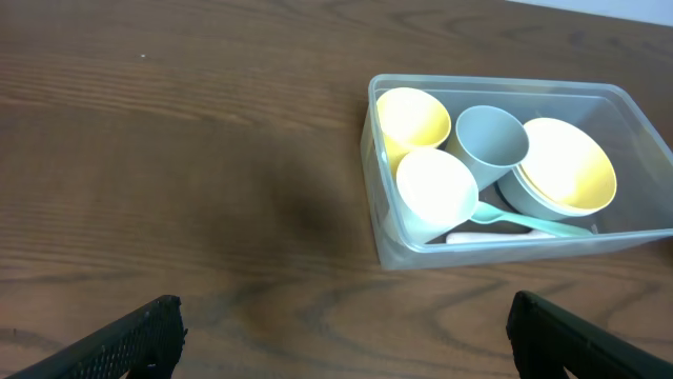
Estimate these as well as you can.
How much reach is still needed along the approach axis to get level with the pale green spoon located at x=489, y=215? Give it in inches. 10.3 inches
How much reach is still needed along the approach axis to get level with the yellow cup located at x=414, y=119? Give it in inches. 11.3 inches
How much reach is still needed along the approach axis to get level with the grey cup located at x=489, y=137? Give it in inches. 11.2 inches
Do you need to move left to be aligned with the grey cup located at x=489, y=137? no
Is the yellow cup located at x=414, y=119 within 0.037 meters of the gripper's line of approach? no
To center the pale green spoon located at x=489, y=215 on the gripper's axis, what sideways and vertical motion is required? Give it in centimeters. 16.9 centimeters right and 12.2 centimeters down
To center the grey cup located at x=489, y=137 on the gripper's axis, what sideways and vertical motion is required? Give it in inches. 6.4 inches right and 1.5 inches down
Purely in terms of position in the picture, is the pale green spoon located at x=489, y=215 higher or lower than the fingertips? higher
